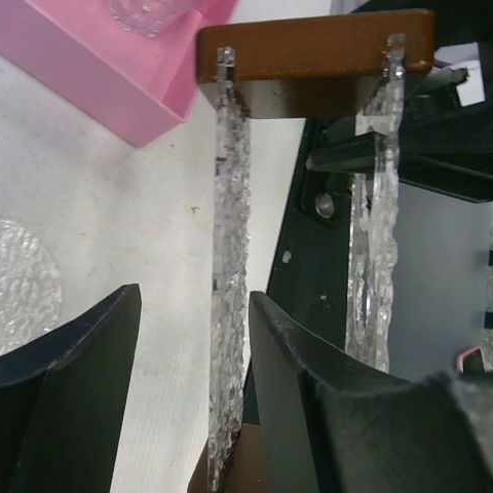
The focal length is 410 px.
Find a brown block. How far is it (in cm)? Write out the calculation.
Position in the image: (314, 67)
Endpoints: (196, 78), (432, 58)
Size in the image = √((432 − 196)² + (78 − 58)²) = 237 px
Actual size ≈ 7.5 cm
Distance from the camera = focal length × actual size ÷ size in the image = 410 × 7.5 ÷ 237 = 13.0 cm
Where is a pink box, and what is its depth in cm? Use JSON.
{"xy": [131, 81], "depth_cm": 26.3}
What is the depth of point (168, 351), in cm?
34.6
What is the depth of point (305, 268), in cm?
45.0
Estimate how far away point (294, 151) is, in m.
0.454
